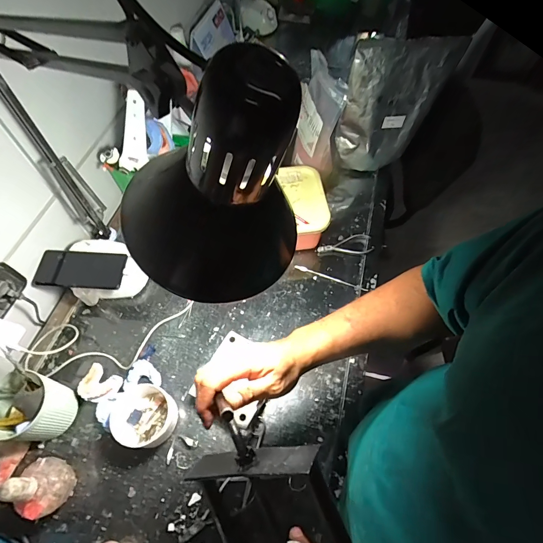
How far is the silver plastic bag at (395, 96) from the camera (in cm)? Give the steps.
Edge pixels: (424, 37), (343, 168)
Actual span parallel to the image plane ≈ 33.8 cm
Span in pixels = √((424 − 343)² + (168 − 37)²) = 154 px
Focal length ≈ 330 px
Distance = focal length × actual span / span in pixels = 330 × 33.8 / 154 = 72.4 cm
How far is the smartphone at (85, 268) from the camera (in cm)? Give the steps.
Edge pixels: (37, 267), (123, 272)
Actual span parallel to the image plane ≈ 16.5 cm
Span in pixels = √((123 − 37)² + (272 − 267)²) = 86 px
Distance = focal length × actual span / span in pixels = 330 × 16.5 / 86 = 63.3 cm
